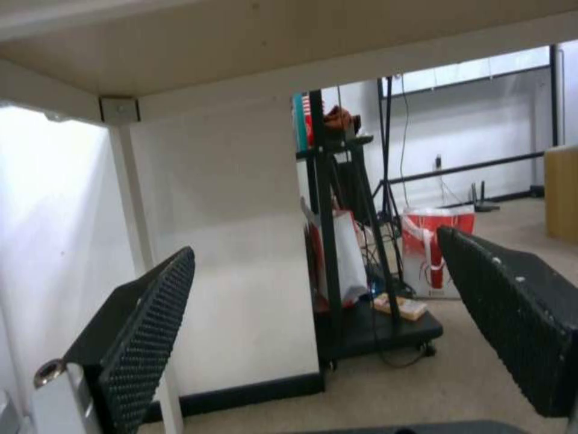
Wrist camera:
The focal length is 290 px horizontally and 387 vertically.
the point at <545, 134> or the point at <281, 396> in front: The point at <281, 396>.
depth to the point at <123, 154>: 724 mm.
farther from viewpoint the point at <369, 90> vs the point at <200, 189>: The point at <369, 90>.
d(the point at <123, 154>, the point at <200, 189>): 208 mm.
